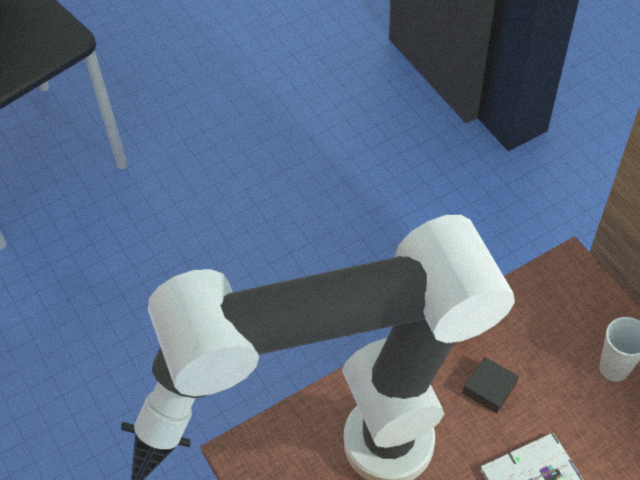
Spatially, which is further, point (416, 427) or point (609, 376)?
point (609, 376)

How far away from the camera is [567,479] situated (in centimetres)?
155.4

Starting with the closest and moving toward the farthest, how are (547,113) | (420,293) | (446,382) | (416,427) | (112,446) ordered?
(420,293) → (416,427) → (446,382) → (112,446) → (547,113)

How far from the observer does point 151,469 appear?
135.5 centimetres

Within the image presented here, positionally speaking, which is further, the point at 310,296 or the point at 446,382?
the point at 446,382

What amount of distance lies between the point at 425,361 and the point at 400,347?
36 mm

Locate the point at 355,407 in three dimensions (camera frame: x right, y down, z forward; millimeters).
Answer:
(55, 260, 1611)

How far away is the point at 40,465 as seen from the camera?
230.9 cm

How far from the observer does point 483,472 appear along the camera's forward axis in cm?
157.5

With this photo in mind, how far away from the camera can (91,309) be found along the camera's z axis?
2.532 metres

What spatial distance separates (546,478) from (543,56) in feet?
4.141

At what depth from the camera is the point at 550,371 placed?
5.483ft

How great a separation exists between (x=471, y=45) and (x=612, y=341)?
115.9 centimetres

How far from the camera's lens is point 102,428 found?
2355 mm

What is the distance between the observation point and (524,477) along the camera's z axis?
155.8 centimetres

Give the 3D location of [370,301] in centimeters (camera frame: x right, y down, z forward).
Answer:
(6.0, 7.3, 122.4)

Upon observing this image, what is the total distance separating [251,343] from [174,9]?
2.074 meters
